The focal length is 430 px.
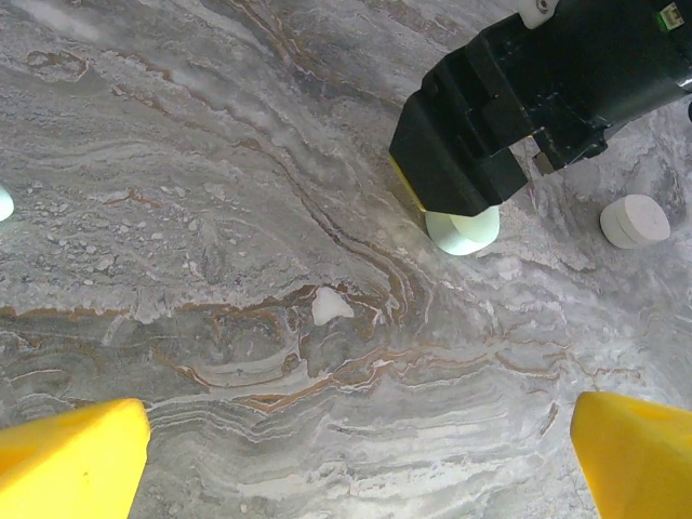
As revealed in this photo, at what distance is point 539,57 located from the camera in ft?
0.538

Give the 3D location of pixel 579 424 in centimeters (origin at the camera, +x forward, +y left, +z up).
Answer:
(9.0, -4.9, -3.5)

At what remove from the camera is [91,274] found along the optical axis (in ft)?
0.529

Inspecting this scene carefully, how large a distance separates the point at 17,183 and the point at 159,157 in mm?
53

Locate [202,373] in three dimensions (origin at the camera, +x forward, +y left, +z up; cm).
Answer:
(16.7, 5.9, -4.5)

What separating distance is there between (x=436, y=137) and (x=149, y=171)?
126 mm

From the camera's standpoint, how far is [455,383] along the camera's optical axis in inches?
8.75

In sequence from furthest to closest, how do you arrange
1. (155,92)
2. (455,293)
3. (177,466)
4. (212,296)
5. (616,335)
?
(616,335), (455,293), (155,92), (212,296), (177,466)

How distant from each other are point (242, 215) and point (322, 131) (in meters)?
0.075

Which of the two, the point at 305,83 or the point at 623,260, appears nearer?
the point at 305,83

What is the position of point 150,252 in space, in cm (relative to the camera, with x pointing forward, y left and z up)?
(17.4, 8.3, 0.3)

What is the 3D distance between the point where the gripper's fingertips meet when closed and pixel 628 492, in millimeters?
52

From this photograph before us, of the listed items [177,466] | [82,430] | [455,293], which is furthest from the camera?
[455,293]

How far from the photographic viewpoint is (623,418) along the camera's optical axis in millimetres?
76

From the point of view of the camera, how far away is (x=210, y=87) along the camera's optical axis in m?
0.216

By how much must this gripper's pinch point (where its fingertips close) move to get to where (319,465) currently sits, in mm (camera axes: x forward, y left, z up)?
(83, 15, -50)

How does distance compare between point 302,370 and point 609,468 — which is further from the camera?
point 302,370

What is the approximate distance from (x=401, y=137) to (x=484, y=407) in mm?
147

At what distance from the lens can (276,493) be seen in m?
0.165

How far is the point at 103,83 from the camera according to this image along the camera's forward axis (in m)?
0.190

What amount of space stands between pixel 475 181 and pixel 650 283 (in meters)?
0.259

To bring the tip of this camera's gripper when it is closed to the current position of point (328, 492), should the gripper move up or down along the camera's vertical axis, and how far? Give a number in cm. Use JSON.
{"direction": "down", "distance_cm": 6.1}

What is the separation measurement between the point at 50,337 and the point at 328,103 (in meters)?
0.182

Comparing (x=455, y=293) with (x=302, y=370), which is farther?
(x=455, y=293)

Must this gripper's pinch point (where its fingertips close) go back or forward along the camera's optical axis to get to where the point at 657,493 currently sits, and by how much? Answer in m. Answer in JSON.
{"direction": "back", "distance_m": 0.025}

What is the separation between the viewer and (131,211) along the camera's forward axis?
0.176 m

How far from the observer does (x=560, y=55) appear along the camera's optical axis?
15.9 cm
